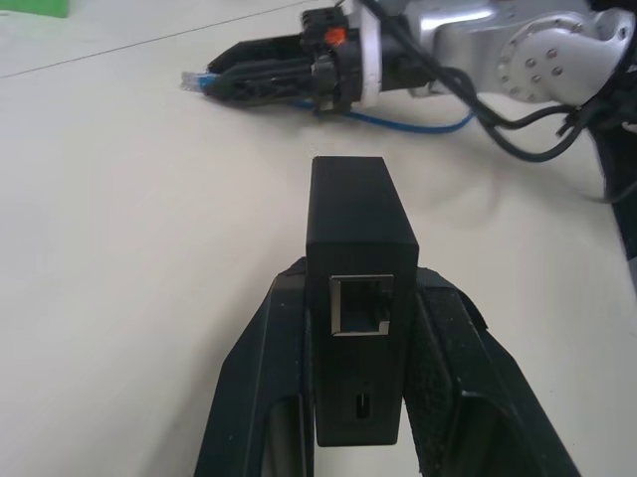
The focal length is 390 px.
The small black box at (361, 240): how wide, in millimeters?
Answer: 19mm.
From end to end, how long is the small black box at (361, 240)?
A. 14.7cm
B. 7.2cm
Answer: B
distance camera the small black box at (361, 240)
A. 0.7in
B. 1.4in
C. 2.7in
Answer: C
